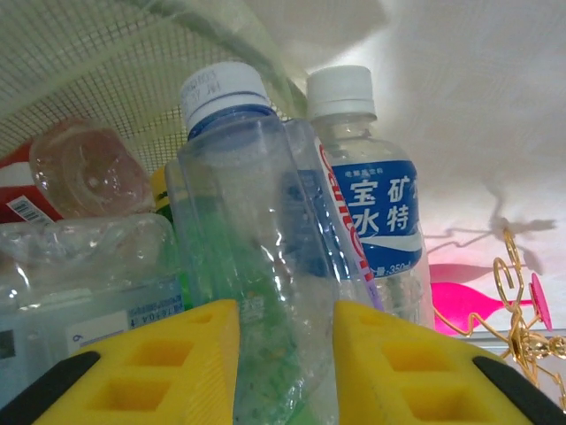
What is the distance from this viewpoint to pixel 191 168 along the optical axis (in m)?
0.125

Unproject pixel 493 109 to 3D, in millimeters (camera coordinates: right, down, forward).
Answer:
(174, -84, 282)

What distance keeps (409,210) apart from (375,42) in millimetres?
161

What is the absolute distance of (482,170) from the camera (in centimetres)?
34.2

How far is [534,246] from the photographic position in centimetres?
43.6

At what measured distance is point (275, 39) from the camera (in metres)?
0.267

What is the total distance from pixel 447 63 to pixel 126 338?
0.279 metres

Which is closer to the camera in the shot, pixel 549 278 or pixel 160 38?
pixel 160 38

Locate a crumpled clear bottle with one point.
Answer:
(244, 176)

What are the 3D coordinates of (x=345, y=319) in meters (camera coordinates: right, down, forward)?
(0.015, 0.025, 0.081)

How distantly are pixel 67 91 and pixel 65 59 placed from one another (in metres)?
0.026

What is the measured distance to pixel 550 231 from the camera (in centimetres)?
40.4

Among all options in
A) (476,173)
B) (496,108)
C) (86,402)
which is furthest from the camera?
(476,173)

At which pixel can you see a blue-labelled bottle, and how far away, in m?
[371,199], 0.143 m

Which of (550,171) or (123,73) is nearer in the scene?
(123,73)

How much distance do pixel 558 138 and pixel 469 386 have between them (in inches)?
12.88

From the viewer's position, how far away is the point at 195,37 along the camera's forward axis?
0.859ft

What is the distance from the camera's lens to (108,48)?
0.240 metres

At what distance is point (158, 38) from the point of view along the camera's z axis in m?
0.253
